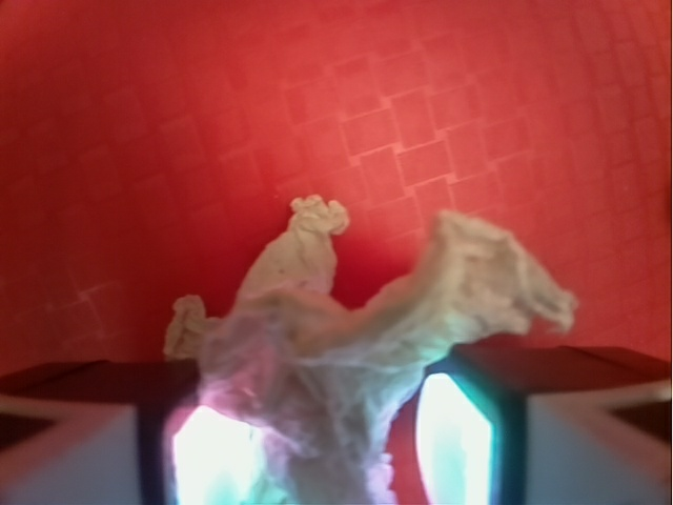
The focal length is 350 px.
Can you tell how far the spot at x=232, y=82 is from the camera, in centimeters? It's roughly 6.0 centimeters from the lens.
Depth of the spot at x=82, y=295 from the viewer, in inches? Its depth is about 2.6 inches.
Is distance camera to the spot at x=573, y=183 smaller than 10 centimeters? yep
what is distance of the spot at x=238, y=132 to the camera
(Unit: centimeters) Roughly 6.2 centimeters.
